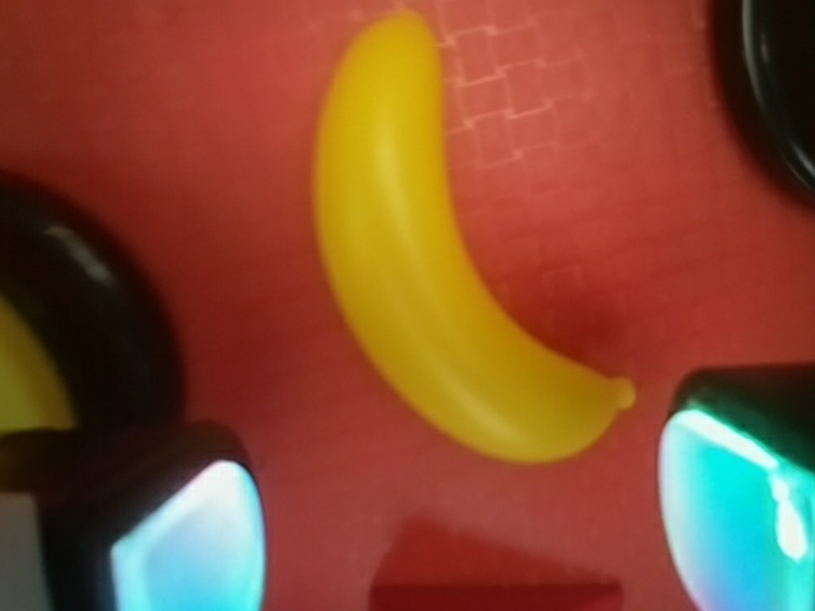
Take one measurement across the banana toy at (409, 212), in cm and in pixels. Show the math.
True size: about 8.1 cm
Opposite edges: (333, 78), (551, 462)
Size in pixels = sqrt((551 - 333)^2 + (462 - 78)^2) = 442 px
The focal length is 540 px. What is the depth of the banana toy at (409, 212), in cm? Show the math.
Distance = focal length * true size / size in pixels = 540 * 8.1 / 442 = 9.9 cm
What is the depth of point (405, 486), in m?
0.126
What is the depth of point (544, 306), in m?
0.120
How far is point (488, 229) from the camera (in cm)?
11.5
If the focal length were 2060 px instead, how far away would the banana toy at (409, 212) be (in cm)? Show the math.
Distance = focal length * true size / size in pixels = 2060 * 8.1 / 442 = 37.8 cm
